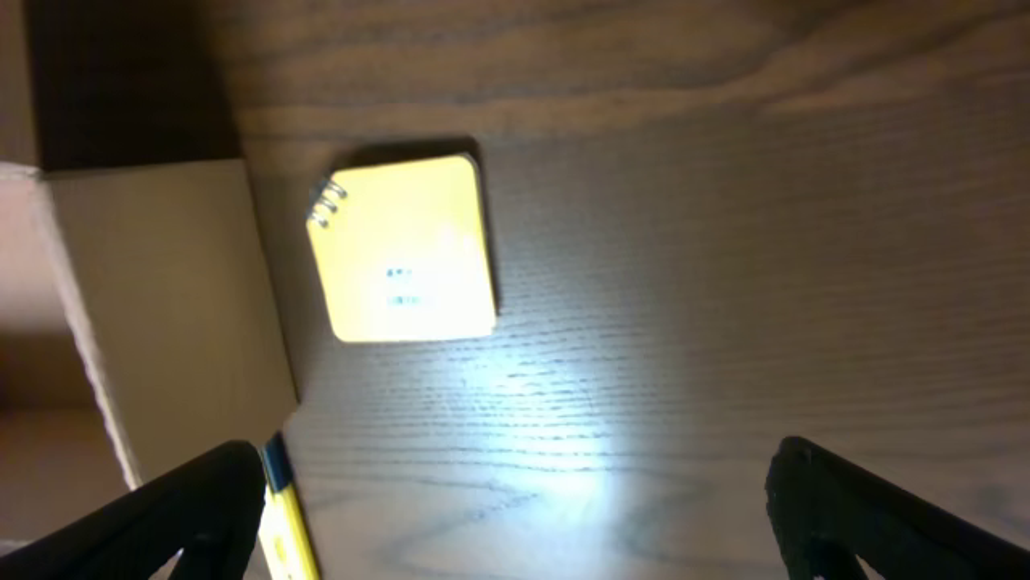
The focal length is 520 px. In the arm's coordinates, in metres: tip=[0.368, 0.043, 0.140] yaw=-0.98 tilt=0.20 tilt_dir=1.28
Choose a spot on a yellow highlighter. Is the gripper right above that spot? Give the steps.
Yellow highlighter: at (284, 532)
Where the gripper would land: (553, 274)
Offset right in the picture: about -0.149 m
Offset up in the picture: about -0.157 m
Picture right, in the arm's axes = (cos(yaw), sin(yaw)) = (cos(-0.98), sin(-0.98)) = (0.557, -0.830)
Picture up, in the arm's axes = (-sin(yaw), cos(yaw)) = (0.830, 0.557)
Move = offset right * picture right + offset up * picture up = -0.149 * (0.557, -0.830) + (-0.157) * (0.830, 0.557) = (-0.213, 0.036) m
Target = tip + move = (0.368, 0.043) + (-0.213, 0.036) = (0.155, 0.079) m
Length of the move = sqrt((-0.213)^2 + 0.036^2) = 0.216 m
Lined up (within 0.02 m)? 0.216 >= 0.02, so no
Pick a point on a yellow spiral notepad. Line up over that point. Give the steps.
Yellow spiral notepad: at (395, 218)
Where the gripper would land: (553, 274)
Offset right in the picture: about -0.068 m
Offset up in the picture: about 0.026 m
Picture right, in the arm's axes = (cos(yaw), sin(yaw)) = (cos(-0.98), sin(-0.98)) = (0.557, -0.830)
Picture up, in the arm's axes = (-sin(yaw), cos(yaw)) = (0.830, 0.557)
Move = offset right * picture right + offset up * picture up = -0.068 * (0.557, -0.830) + 0.026 * (0.830, 0.557) = (-0.016, 0.071) m
Target = tip + move = (0.368, 0.043) + (-0.016, 0.071) = (0.352, 0.114) m
Length of the move = sqrt((-0.016)^2 + 0.071^2) = 0.073 m
Lined up before moving (within 0.02 m)? 0.073 >= 0.02, so no
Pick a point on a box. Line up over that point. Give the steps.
Box: at (145, 369)
Where the gripper would land: (553, 274)
Offset right in the picture: about -0.136 m
Offset up in the picture: about -0.018 m
Picture right, in the arm's axes = (cos(yaw), sin(yaw)) = (cos(-0.98), sin(-0.98)) = (0.557, -0.830)
Picture up, in the arm's axes = (-sin(yaw), cos(yaw)) = (0.830, 0.557)
Move = offset right * picture right + offset up * picture up = -0.136 * (0.557, -0.830) + (-0.018) * (0.830, 0.557) = (-0.091, 0.103) m
Target = tip + move = (0.368, 0.043) + (-0.091, 0.103) = (0.277, 0.146) m
Length of the move = sqrt((-0.091)^2 + 0.103^2) = 0.137 m
Lined up before moving (within 0.02 m)? 0.137 >= 0.02, so no
